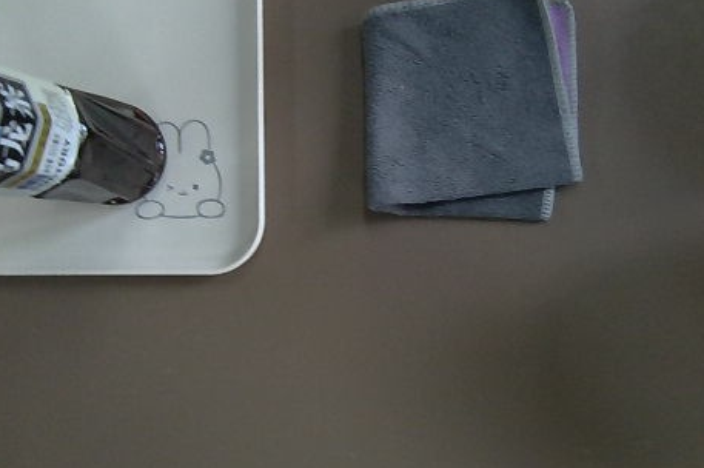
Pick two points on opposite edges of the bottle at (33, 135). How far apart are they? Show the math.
Real size ≈ 5.7 cm
Opposite edges: (28, 195), (39, 78)
Apparent size = √((39 - 28)² + (195 - 78)²) = 118 px
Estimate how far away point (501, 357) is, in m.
0.436
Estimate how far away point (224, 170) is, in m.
0.454
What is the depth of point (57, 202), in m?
0.472
